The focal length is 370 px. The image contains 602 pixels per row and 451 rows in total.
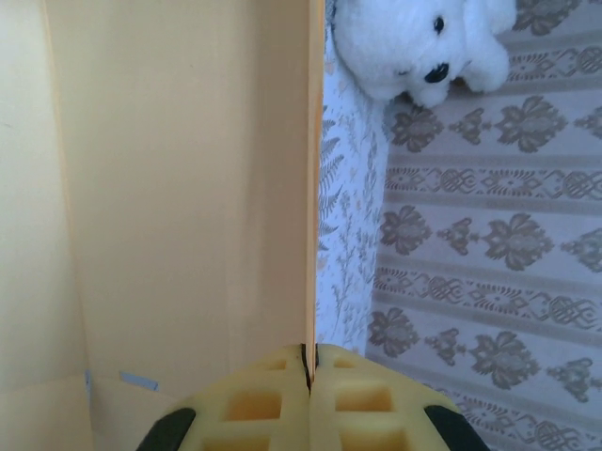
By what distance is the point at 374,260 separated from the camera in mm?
481

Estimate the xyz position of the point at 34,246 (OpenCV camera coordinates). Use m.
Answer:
(-0.122, 0.010, 0.164)

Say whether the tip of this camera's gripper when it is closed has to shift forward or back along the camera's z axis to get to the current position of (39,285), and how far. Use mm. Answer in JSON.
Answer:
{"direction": "forward", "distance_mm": 74}

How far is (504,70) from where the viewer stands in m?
0.417

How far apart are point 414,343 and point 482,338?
8.4 cm

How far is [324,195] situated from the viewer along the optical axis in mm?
350

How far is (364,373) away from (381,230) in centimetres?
46.0

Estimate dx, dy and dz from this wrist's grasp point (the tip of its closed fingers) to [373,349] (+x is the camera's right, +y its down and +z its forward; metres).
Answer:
(0.098, 0.139, 0.424)

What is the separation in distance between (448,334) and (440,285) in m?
0.064

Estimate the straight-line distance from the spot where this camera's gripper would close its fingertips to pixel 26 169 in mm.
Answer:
150

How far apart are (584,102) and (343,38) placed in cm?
29.7

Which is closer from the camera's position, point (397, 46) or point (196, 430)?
point (196, 430)

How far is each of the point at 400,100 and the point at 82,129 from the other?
446 millimetres

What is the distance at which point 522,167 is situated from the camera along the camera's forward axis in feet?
1.432

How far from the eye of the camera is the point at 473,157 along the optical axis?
466 millimetres

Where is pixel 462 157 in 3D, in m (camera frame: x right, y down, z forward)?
(0.205, -0.088, 0.473)

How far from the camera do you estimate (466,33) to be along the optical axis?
352 millimetres

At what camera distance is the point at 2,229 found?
15.2 cm

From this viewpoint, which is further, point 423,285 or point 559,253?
point 423,285

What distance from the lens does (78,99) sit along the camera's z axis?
0.162 m

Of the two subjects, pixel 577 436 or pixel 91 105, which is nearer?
pixel 91 105

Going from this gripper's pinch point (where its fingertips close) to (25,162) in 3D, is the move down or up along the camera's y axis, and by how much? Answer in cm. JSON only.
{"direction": "up", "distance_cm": 6.3}

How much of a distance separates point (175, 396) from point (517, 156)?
448 millimetres

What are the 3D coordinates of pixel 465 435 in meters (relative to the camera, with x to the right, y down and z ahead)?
(0.024, 0.032, 0.054)

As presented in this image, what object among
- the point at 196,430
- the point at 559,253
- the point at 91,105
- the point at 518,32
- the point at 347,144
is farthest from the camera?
the point at 518,32

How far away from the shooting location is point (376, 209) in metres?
0.471

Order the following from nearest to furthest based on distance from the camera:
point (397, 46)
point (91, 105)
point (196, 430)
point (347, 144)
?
point (196, 430)
point (91, 105)
point (397, 46)
point (347, 144)
